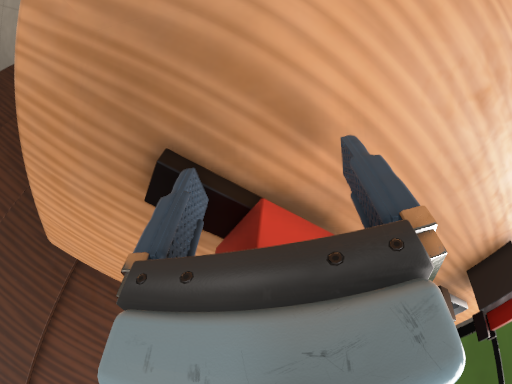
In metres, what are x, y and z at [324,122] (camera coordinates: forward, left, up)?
(0.156, -0.048, 0.049)

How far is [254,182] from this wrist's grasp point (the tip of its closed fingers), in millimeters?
49

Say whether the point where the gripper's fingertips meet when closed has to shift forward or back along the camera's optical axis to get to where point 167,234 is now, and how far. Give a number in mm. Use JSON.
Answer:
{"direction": "back", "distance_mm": 50}

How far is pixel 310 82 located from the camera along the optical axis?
13.8 centimetres

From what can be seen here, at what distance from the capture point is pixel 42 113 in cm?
16.4

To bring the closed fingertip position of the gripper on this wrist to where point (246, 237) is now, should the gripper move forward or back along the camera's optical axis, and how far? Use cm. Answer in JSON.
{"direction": "forward", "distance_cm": 2.0}

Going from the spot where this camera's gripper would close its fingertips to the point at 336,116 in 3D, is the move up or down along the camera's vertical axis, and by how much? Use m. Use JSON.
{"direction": "up", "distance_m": 0.038}

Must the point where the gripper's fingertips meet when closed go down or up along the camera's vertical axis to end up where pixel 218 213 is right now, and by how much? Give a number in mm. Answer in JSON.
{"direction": "down", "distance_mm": 33}

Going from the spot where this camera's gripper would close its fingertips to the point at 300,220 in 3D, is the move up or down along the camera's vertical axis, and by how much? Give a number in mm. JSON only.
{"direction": "down", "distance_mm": 37}

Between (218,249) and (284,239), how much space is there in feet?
0.28

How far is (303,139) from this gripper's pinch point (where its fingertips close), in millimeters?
38

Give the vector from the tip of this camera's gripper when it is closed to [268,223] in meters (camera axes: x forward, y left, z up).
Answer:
(0.015, 0.000, -0.037)

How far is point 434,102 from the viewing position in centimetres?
13.0

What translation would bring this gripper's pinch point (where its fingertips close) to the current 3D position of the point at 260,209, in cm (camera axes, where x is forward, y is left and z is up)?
(2.2, 0.6, -2.7)

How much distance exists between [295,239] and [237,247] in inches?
1.77

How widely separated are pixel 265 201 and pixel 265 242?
0.04 meters

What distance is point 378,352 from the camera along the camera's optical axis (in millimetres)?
35

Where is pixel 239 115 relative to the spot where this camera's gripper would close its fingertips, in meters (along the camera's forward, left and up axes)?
(0.008, 0.020, 0.039)

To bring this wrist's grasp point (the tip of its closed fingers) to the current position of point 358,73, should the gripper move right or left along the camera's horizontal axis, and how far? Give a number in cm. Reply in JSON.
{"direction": "right", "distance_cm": 5.7}

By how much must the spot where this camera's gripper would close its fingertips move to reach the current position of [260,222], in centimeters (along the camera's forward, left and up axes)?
(1.2, 0.6, -3.6)
